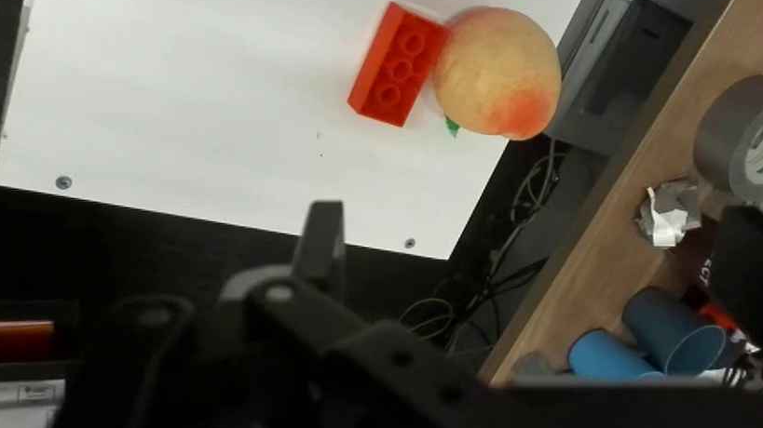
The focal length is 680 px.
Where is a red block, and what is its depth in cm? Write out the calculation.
Location: (409, 39)
Edge pixels: (373, 118), (419, 16)
Size in pixels = √((419 - 373)² + (118 - 16)²) = 112 px
Physical size ≈ 6.4 cm
Distance from the camera = focal length × physical size / size in pixels = 680 × 6.4 / 112 = 38.9 cm
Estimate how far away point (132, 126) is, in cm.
36.6
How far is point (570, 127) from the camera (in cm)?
122.6
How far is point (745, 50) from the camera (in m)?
0.641
